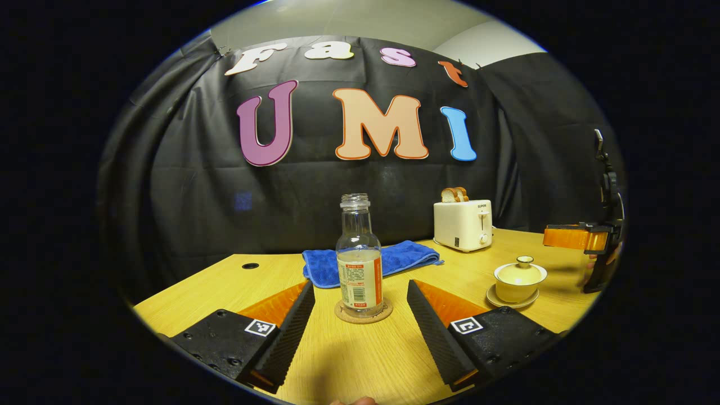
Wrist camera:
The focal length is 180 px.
| nearer the camera, pixel <285, 196> or the folded blue towel located at <394, 256> | folded blue towel located at <394, 256> |
| nearer the camera, the round cork coaster located at <342, 315> or the white toaster located at <463, 224> | round cork coaster |
| nearer the camera, pixel <232, 305> or pixel <424, 318> | pixel <424, 318> |
| nearer the camera, pixel <369, 283> or pixel <448, 178> | pixel <369, 283> |
| nearer the camera, pixel <234, 112> or pixel <220, 280> | pixel <220, 280> |
| range the folded blue towel located at <394, 256> to pixel <220, 280> (m) | 0.460 |
| distance from the white toaster located at <463, 224> to pixel <448, 178> (m) | 0.255 |
